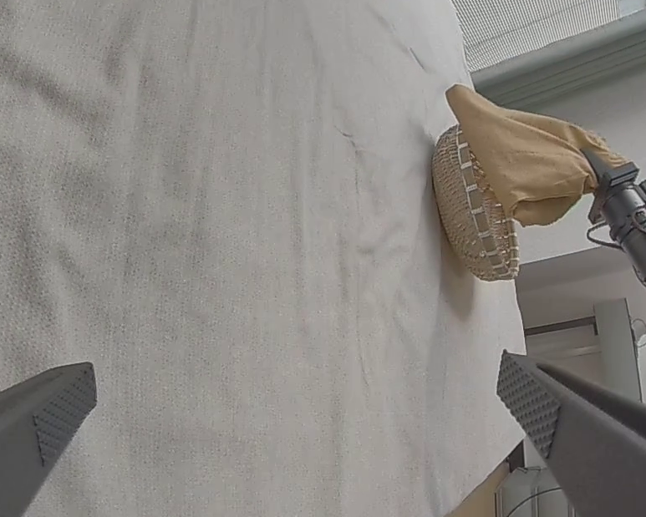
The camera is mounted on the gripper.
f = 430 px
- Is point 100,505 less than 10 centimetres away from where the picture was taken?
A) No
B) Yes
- A
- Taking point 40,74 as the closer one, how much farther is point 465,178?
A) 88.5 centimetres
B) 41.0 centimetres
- B
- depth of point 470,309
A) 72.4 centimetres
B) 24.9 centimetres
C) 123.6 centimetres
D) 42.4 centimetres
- A
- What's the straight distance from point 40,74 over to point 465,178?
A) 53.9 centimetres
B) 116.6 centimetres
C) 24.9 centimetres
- A
